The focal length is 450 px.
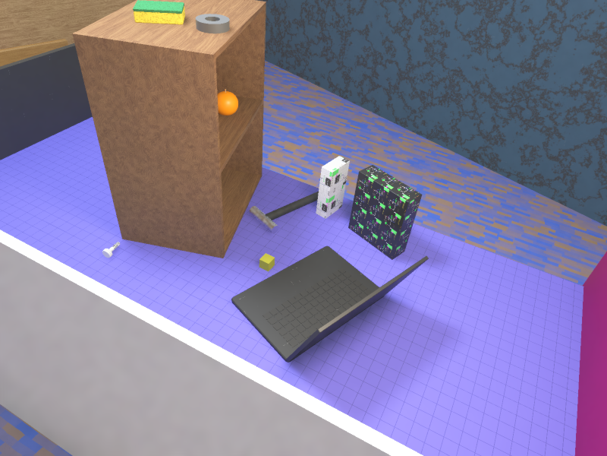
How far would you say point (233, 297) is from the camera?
1.089m

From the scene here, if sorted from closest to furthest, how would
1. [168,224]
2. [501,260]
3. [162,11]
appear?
[162,11]
[168,224]
[501,260]

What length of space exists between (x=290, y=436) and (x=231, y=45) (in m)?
1.006

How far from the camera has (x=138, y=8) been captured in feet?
3.093

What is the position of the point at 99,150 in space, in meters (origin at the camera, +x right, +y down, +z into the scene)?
(-0.703, -0.265, 1.550)

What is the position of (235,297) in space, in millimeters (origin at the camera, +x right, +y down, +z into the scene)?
(-164, 168, 1090)

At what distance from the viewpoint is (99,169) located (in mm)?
1468

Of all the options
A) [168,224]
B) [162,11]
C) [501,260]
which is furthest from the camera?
[501,260]

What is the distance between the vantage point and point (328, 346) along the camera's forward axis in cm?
101.9

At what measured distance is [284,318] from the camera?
1.053 metres

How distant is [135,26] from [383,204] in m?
0.711

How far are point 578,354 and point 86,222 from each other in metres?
1.312

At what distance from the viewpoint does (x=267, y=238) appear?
1279 millimetres

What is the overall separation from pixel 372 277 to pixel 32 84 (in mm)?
1250

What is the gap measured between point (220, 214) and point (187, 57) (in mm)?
380

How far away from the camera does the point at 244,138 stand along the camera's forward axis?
1418 mm

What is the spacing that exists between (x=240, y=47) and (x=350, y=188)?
1795 mm

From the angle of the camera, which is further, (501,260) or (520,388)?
(501,260)

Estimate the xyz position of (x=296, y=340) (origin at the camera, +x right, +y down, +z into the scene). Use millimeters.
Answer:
(-16, 252, 1009)

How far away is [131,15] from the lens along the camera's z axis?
99.4 centimetres

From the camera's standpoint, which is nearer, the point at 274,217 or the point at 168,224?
the point at 168,224

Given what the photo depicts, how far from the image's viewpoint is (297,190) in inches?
57.74

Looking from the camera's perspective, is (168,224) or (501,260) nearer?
(168,224)
